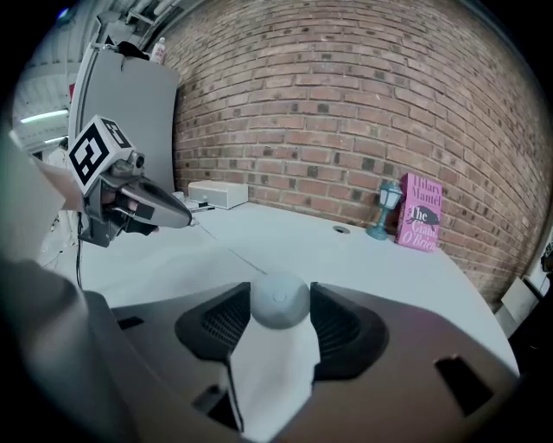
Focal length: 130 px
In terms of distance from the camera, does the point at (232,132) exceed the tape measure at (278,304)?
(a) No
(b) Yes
(b) Yes

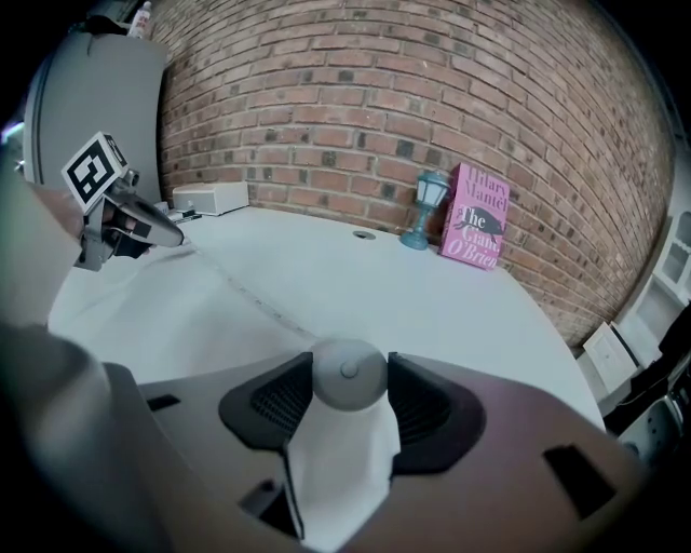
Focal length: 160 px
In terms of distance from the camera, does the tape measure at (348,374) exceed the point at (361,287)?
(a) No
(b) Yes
(a) No

